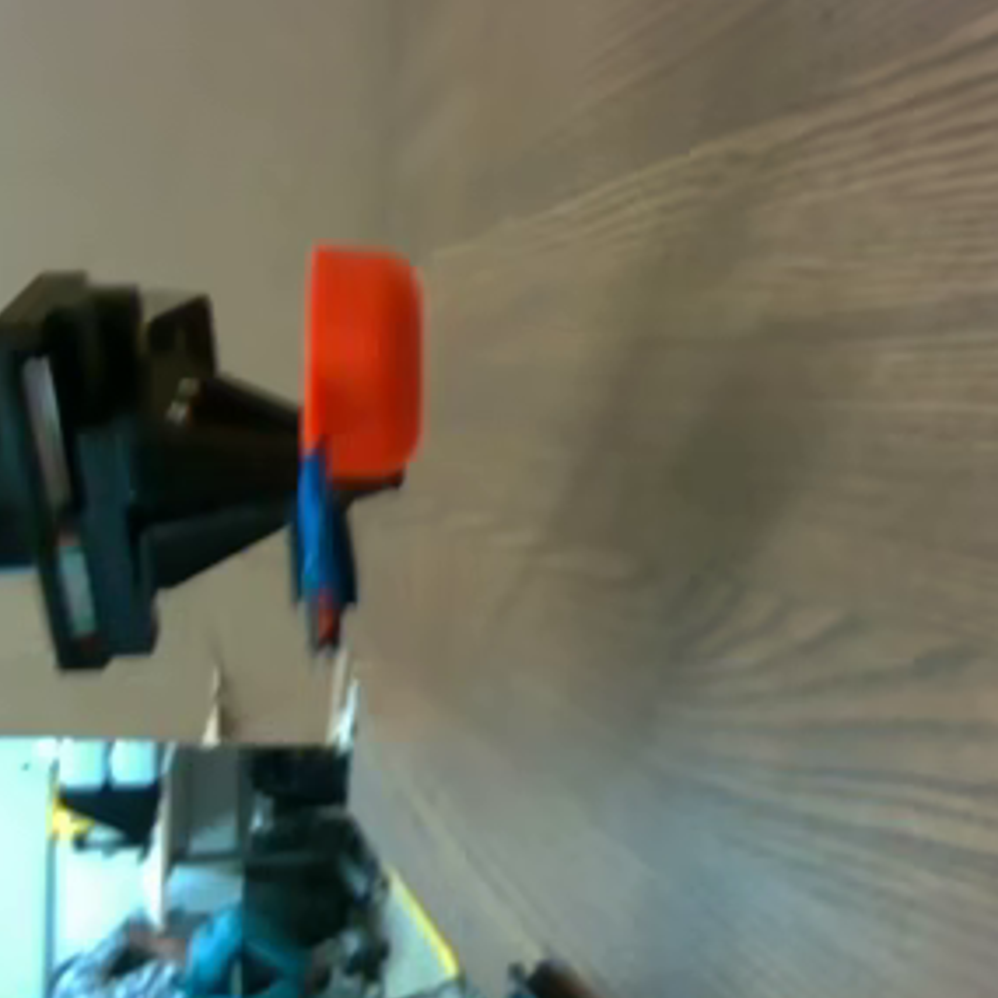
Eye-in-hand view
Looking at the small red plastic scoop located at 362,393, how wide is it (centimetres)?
3.1
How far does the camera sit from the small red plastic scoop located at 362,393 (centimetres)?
29.6
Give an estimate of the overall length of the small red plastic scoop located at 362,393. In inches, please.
2.4
